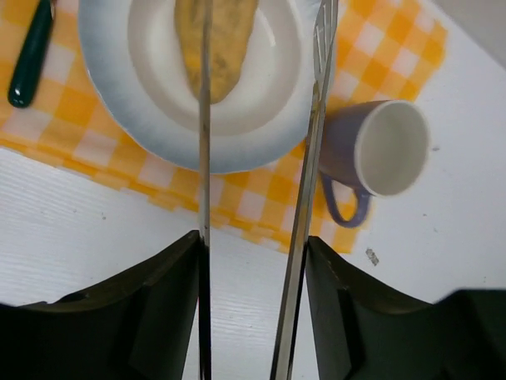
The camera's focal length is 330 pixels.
L/R of the yellow checked cloth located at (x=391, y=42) w.r.t. gripper = right
lateral gap from the gripper to the bread (centimeters) = left: 2.2
the white plate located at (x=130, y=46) ahead of fingertips along the tool axis (centimeters) = 16.0
finger-to-purple mug gap (centimeters) = 21.1
remaining fingertip advance to the bread (centimeters) = 20.2
